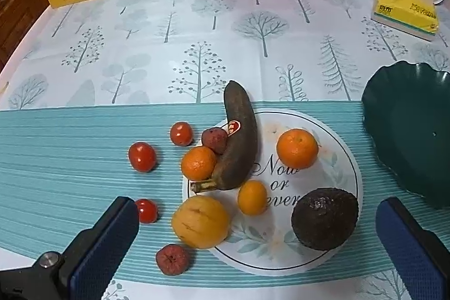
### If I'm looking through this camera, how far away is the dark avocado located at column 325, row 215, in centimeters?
The dark avocado located at column 325, row 215 sits about 23.3cm away.

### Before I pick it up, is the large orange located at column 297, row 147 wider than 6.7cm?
no

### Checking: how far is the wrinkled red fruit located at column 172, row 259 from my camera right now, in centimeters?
Somewhere near 23.1cm.

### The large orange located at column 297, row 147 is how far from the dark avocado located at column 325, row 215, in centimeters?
They're about 8.5cm apart.

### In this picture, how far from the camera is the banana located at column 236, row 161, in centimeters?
28.4cm, roughly.

